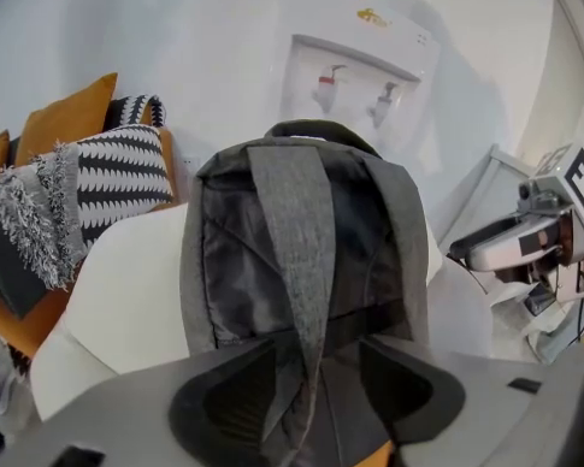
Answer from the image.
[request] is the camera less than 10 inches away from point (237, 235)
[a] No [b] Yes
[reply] [b]
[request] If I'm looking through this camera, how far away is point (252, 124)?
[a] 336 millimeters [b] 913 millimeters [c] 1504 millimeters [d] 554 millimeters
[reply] [d]
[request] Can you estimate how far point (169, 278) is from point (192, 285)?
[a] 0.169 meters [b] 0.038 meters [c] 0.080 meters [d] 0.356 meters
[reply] [c]
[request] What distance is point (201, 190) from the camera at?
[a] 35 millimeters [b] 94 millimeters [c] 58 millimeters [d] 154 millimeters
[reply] [d]
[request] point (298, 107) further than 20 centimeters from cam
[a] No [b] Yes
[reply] [b]
